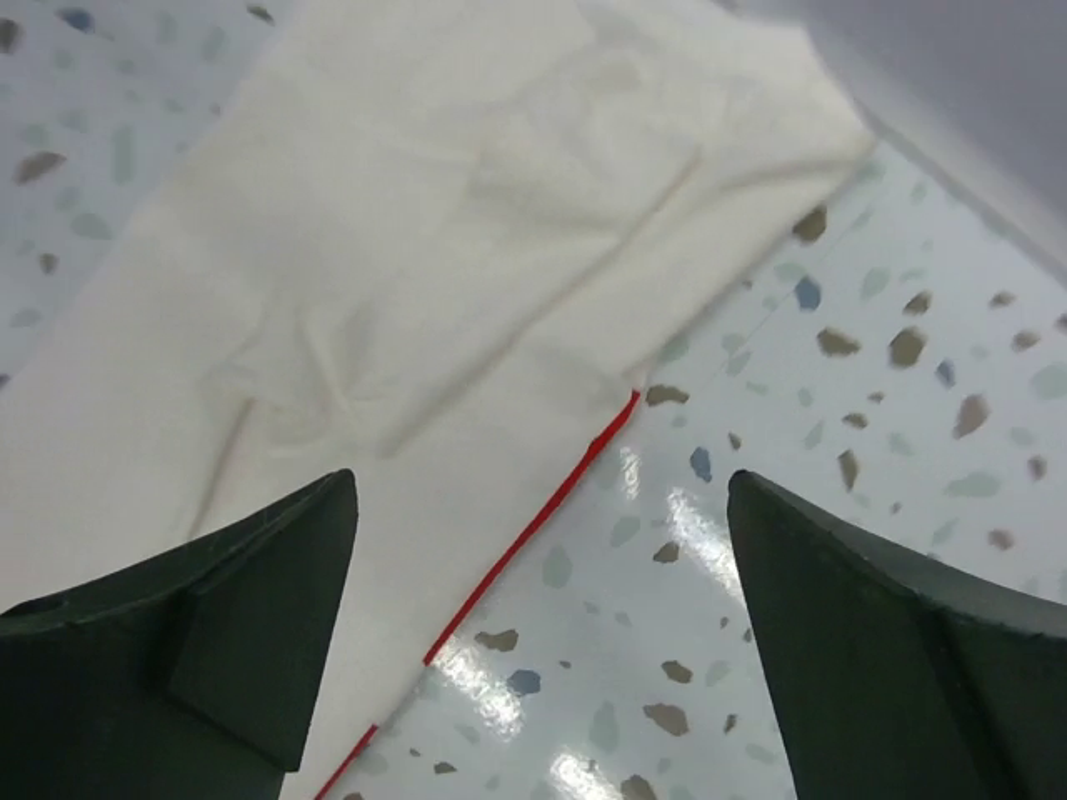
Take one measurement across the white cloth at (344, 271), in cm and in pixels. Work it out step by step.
Physical size ≈ 24.3 cm
Endpoints: (198, 147), (573, 465)
Size in the image = √((573 - 198)² + (465 - 147)²) = 492 px
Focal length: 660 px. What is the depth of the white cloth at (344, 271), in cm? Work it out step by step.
Depth = focal length · physical size / size in the image = 660 · 24.3 / 492 = 32.6 cm
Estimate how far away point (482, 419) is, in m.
0.303
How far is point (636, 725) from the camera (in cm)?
28.9
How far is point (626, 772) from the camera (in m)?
0.287
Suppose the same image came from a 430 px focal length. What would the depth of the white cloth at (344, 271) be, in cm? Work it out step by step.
Depth = focal length · physical size / size in the image = 430 · 24.3 / 492 = 21.2 cm
